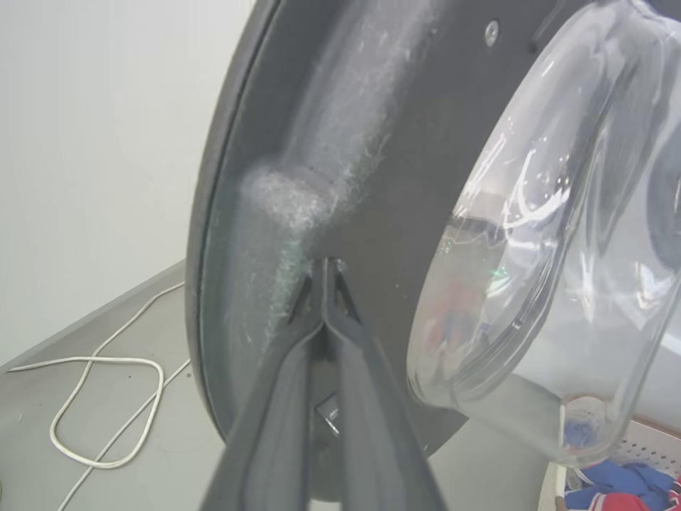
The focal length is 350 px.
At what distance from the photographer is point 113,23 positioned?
0.575 m

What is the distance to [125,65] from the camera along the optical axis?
617mm

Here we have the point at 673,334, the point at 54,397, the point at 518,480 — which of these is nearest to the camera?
the point at 673,334

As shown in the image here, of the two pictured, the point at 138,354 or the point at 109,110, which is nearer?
the point at 109,110

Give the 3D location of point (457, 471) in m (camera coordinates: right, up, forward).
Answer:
(0.193, -0.358, 0.576)

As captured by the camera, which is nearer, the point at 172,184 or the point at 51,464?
the point at 51,464

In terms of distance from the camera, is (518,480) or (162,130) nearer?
(518,480)

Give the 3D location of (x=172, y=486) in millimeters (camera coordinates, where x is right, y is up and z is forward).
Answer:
(-277, -380, 566)

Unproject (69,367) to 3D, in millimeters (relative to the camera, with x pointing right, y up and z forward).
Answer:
(-595, -248, 748)

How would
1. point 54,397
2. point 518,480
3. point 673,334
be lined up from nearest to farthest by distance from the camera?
point 673,334 → point 518,480 → point 54,397

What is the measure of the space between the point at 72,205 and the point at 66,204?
1.0cm

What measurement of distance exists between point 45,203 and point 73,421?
0.418 metres

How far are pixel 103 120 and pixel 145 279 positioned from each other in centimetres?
37.4

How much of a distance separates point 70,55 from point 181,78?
0.631ft

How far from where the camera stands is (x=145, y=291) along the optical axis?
0.927m

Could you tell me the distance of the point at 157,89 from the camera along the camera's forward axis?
673 millimetres

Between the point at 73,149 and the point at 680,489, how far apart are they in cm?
108.5

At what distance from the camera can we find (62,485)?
555mm

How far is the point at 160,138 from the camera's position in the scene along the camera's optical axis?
2.369 feet

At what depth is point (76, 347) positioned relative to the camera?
2.580ft

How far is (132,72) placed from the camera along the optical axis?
0.630 m

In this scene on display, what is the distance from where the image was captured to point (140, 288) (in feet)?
2.756

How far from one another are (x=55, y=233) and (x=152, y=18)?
451 mm
